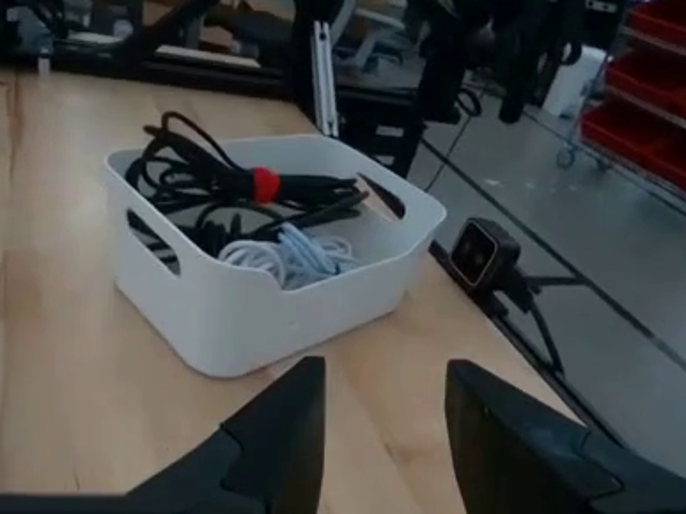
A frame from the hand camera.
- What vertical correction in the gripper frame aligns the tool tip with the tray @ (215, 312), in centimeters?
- 6.0 centimetres down.
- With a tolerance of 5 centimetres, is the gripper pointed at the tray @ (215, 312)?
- No.
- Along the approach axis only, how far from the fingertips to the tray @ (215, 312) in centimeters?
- 18.5 centimetres.
